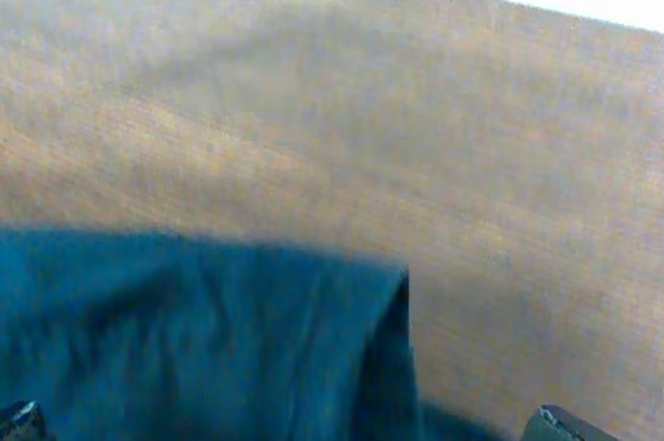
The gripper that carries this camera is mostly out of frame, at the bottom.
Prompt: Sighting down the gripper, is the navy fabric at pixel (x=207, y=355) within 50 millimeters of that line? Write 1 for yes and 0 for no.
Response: 1

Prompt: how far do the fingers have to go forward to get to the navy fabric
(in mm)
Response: 41

